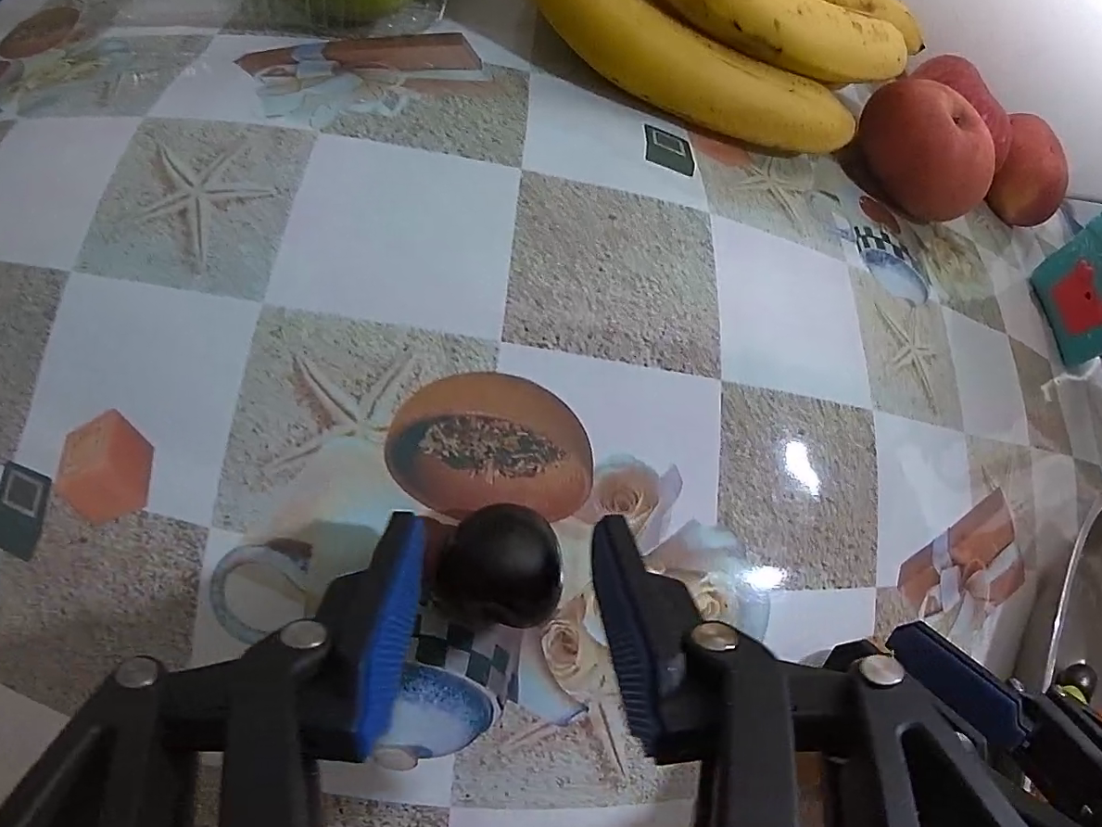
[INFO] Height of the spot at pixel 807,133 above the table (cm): 1.6
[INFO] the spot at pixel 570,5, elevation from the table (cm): 2.5
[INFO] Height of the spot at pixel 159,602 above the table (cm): 0.0
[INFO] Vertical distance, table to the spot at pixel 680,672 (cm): 6.2
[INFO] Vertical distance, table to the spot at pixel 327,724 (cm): 6.0
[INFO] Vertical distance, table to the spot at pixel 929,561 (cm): 0.0
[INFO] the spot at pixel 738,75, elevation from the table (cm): 2.5
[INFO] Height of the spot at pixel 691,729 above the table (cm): 6.9
